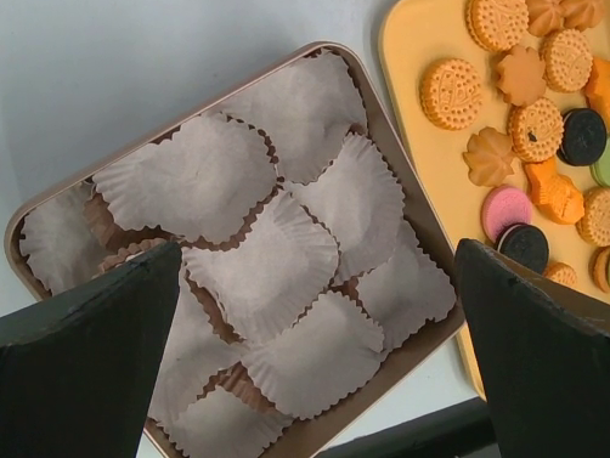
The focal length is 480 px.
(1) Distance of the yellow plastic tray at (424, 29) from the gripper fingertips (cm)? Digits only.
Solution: 22.1
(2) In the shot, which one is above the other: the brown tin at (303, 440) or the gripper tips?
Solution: the gripper tips
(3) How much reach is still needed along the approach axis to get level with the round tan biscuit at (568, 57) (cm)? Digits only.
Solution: 22.3
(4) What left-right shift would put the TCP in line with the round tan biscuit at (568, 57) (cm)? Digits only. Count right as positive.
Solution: 18.7
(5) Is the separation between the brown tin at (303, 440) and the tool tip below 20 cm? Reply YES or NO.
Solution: YES
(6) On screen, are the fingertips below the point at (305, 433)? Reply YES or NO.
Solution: NO
